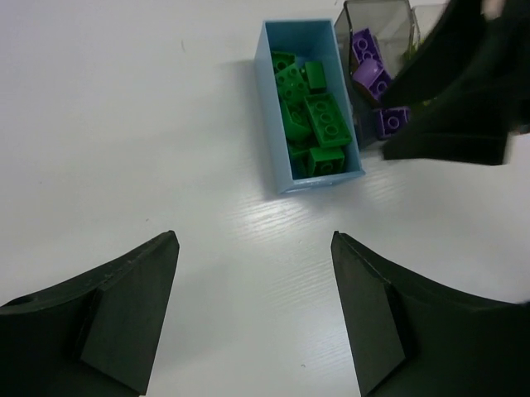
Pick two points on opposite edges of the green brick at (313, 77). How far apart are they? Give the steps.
True size ≈ 3.6 cm
Opposite edges: (310, 61), (316, 92)
Size in the image = √((316 − 310)² + (92 − 61)²) = 32 px
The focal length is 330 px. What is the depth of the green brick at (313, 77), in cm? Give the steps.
Depth = focal length × true size / size in the image = 330 × 3.6 / 32 = 37.1 cm
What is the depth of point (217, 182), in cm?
35.8
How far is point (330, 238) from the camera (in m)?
0.372
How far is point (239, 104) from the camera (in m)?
0.374
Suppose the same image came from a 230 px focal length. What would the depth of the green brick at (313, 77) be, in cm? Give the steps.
Depth = focal length × true size / size in the image = 230 × 3.6 / 32 = 25.9 cm
